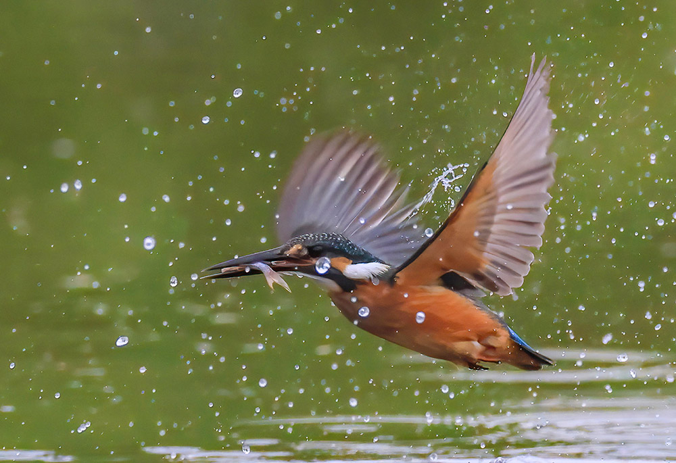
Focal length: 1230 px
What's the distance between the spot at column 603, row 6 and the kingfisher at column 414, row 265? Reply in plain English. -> approx 301 mm
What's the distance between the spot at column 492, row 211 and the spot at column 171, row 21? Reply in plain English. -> approx 313 mm
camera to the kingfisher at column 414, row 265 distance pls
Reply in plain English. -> Close to 517 mm.
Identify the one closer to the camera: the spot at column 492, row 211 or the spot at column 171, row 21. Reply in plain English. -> Closer: the spot at column 492, row 211
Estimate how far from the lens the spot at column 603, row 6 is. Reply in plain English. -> 744 mm or so.
